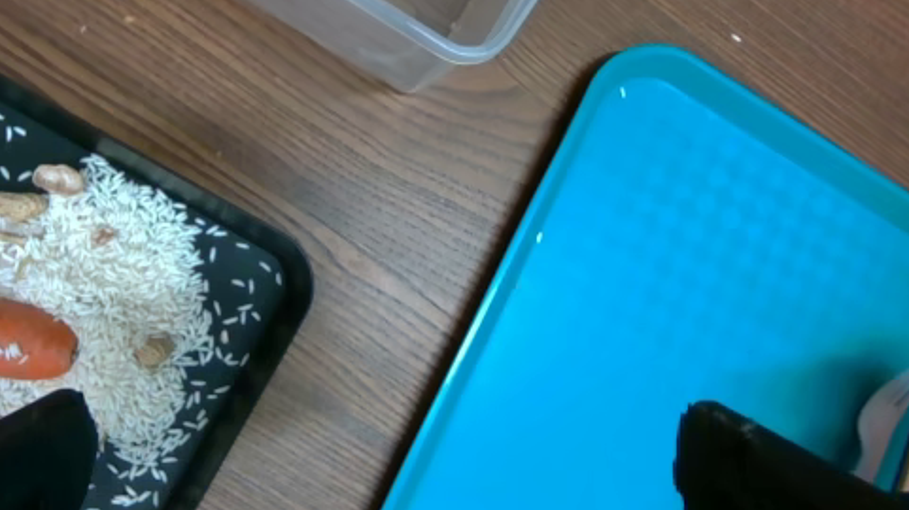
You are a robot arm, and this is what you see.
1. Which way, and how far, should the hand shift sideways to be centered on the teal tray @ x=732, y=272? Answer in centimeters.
right by 19.8
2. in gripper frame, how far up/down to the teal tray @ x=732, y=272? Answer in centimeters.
down by 11.6
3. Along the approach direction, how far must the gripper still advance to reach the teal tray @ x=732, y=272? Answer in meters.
0.229
